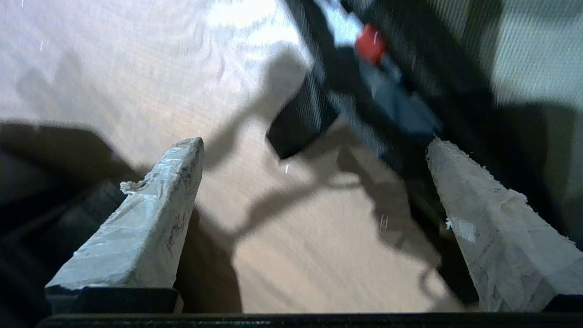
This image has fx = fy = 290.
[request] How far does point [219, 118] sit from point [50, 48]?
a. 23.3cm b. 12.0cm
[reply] a
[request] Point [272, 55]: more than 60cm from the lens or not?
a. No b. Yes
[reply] a
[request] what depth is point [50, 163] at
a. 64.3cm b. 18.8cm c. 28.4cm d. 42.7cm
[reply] d
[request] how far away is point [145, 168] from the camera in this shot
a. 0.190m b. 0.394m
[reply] b
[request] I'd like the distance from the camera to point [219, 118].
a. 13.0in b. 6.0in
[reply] a
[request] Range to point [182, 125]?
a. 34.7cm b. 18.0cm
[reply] a
